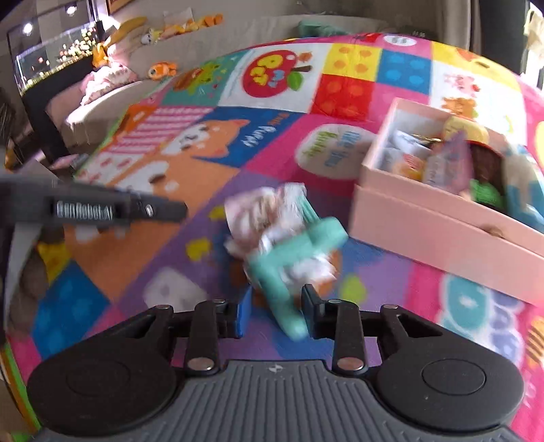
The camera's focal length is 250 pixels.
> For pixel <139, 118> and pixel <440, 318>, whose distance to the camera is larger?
pixel <139, 118>
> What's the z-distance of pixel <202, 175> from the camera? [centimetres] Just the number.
28.5
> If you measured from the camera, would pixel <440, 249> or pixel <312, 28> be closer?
pixel <440, 249>
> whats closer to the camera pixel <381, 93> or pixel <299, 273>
pixel <299, 273>
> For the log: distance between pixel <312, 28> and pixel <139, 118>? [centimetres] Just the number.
78.3
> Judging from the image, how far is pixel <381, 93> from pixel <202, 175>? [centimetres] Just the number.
32.0
